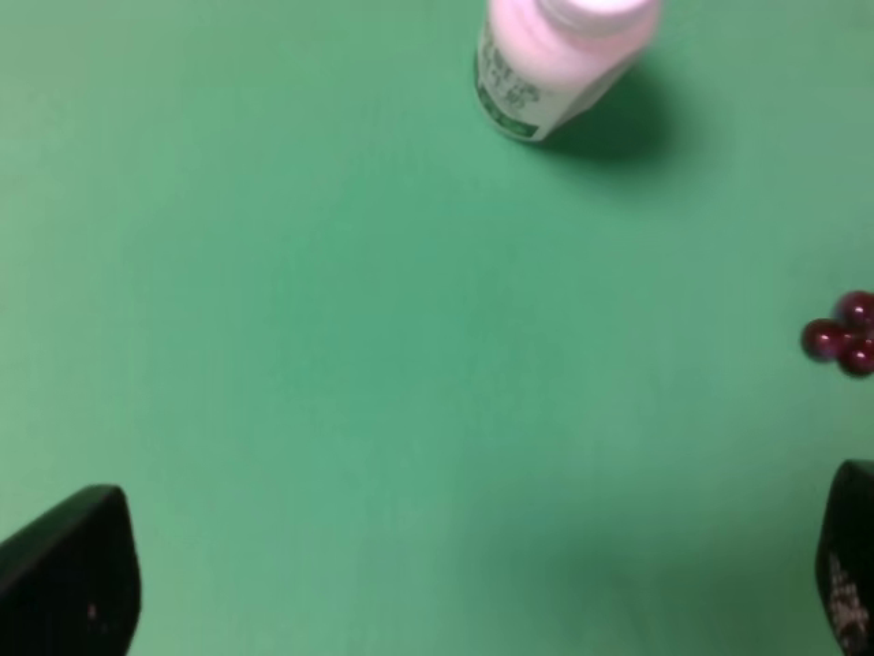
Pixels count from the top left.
**Project the fingertip-to-white bottle vector onto the approach axis: how long is it?**
176 mm

**Which way and how far, horizontally and vertically, to line the fingers up with the white bottle?**
right 31 mm / up 53 mm

